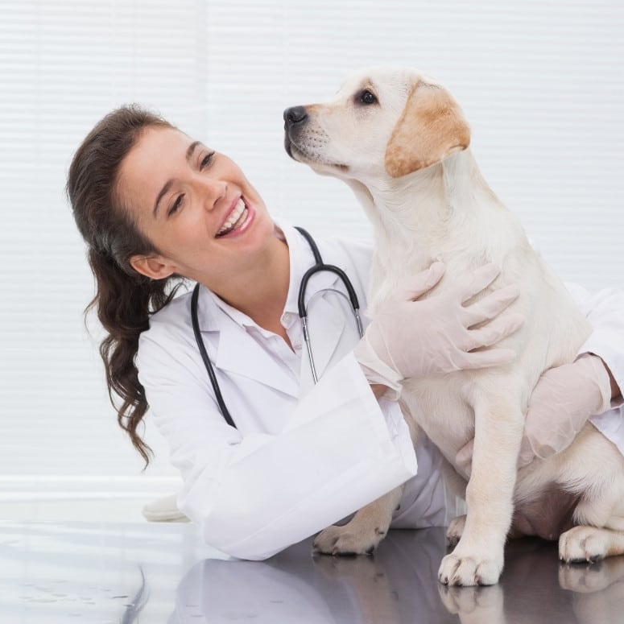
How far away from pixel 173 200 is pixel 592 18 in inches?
93.2

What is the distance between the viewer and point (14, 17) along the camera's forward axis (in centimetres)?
316

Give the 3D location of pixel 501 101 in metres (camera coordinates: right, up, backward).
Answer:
(0.71, 0.79, -3.25)

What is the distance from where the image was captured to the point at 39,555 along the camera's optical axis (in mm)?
1398

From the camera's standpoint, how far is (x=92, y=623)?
3.43 ft

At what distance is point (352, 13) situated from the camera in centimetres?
321

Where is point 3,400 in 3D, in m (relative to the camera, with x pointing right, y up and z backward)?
(-1.12, -0.32, -3.13)

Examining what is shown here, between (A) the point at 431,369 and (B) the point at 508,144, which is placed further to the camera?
(B) the point at 508,144

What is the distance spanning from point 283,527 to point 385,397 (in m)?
0.26

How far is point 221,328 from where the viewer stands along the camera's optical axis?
1.60m

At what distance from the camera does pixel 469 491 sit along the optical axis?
4.13 ft

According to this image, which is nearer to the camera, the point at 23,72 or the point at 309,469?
the point at 309,469

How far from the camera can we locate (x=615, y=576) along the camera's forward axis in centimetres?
123

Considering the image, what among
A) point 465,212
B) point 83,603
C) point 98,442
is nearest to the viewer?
point 83,603

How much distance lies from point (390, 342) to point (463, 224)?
8.5 inches

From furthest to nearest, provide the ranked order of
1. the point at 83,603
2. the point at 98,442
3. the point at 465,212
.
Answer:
the point at 98,442
the point at 465,212
the point at 83,603

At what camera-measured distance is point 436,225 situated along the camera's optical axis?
4.43 feet

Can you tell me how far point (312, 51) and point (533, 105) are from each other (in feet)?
2.81

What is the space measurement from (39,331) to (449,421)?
215 cm

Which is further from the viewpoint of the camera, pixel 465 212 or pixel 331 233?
pixel 331 233

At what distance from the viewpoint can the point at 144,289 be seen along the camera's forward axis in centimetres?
173

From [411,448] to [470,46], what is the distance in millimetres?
2366

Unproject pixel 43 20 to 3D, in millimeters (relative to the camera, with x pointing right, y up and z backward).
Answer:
(-985, 1067, -3159)
